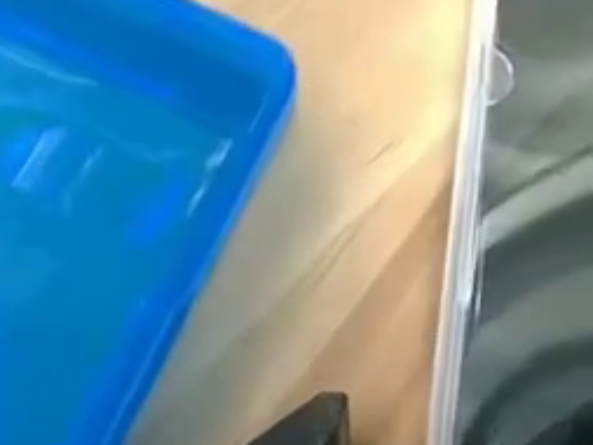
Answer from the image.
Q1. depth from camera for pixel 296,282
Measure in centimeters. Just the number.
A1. 11.2

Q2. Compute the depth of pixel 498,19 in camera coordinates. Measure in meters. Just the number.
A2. 0.125

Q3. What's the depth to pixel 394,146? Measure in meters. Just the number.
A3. 0.118

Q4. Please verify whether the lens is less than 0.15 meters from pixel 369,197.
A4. Yes.

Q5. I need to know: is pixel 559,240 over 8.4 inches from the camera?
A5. No.

